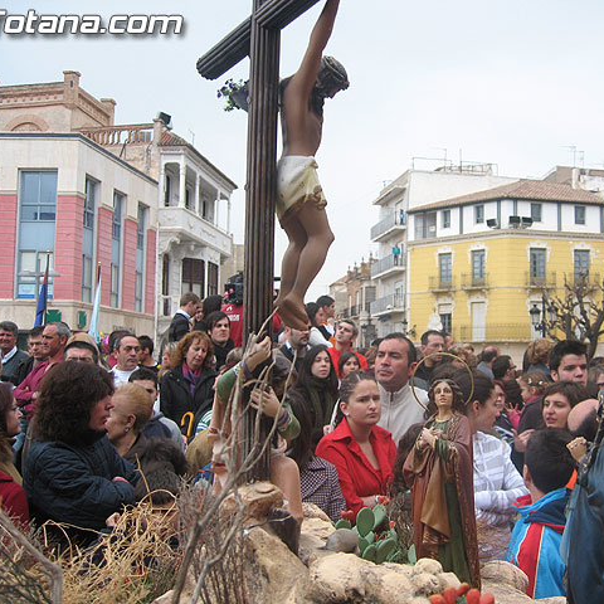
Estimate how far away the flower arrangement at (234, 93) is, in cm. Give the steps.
Edge pixels: (232, 79), (232, 110)
Real span ≈ 14.4 cm
Span in the image = 110 − 79 = 31 px
Focal length ≈ 710 px
Distance from the camera = focal length × real span / span in the image = 710 × 14.4 / 31 = 329.8 cm
